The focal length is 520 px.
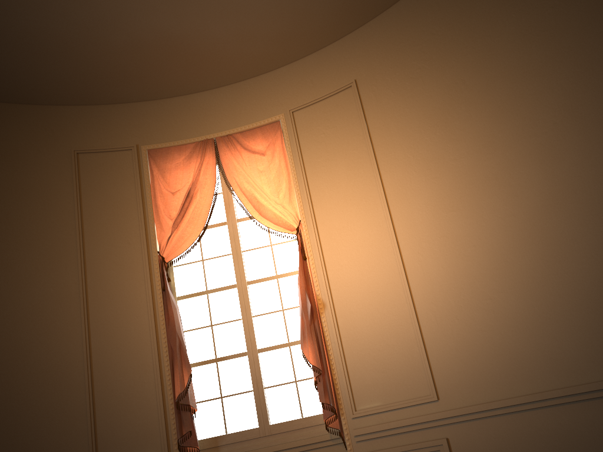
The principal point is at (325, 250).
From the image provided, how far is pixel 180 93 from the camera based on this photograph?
512 centimetres

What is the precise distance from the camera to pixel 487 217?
12.4 feet

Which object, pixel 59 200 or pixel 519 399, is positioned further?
pixel 59 200

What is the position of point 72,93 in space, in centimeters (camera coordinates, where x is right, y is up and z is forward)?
(-233, 144, 480)

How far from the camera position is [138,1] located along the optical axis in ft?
13.1

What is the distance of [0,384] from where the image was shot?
12.9 ft

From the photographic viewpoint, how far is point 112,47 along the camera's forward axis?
14.4 feet

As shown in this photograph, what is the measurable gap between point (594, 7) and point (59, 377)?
4612 mm

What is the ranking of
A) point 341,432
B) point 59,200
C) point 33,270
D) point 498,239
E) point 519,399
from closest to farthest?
1. point 519,399
2. point 498,239
3. point 341,432
4. point 33,270
5. point 59,200

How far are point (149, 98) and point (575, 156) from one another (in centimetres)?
385

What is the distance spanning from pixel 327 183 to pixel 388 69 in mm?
1110

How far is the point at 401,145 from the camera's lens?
4323 millimetres

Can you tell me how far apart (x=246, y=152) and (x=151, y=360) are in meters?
2.05

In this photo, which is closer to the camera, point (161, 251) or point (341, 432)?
point (341, 432)

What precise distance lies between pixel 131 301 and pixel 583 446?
11.7 ft

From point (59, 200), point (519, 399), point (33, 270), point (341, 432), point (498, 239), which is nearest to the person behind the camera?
point (519, 399)

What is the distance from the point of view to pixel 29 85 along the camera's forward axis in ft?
15.1

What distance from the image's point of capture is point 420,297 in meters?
4.03

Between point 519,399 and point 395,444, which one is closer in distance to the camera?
point 519,399

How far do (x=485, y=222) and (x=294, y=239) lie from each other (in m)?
1.79

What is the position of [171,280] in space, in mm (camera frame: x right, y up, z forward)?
(-1352, -265, 4567)

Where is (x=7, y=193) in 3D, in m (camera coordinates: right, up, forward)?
(-2.71, 0.48, 4.46)

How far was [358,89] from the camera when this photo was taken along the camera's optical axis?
183 inches
